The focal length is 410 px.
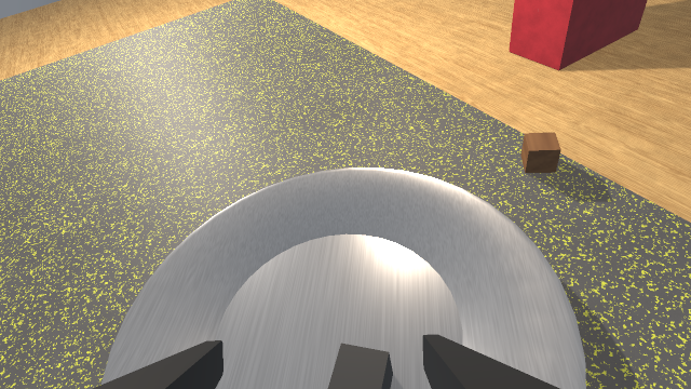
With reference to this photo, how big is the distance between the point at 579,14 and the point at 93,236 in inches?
62.22

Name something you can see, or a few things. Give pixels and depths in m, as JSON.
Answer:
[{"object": "plate", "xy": [353, 285], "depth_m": 0.223}, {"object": "cube", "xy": [361, 369], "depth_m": 0.168}, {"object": "block", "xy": [540, 152], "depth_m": 0.257}]

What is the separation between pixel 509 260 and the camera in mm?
207

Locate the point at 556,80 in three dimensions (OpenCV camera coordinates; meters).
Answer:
(0.742, -0.401, 1.455)

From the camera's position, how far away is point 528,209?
0.247 m

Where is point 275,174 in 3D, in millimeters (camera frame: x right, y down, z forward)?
(-52, -15, 311)

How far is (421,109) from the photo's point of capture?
0.343 metres

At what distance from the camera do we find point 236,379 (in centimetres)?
19.5

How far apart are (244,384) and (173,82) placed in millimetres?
373

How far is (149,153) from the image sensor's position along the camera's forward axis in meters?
0.362

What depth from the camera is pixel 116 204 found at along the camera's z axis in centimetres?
31.6

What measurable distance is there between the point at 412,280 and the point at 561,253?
81 mm

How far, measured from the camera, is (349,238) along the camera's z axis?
24.8 cm

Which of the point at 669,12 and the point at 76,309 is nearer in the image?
the point at 76,309

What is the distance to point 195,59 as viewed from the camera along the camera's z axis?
0.500m

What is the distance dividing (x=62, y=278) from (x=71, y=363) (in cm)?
7.1

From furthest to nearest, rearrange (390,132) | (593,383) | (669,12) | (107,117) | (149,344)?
(669,12) → (107,117) → (390,132) → (149,344) → (593,383)

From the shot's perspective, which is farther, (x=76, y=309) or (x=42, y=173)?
(x=42, y=173)
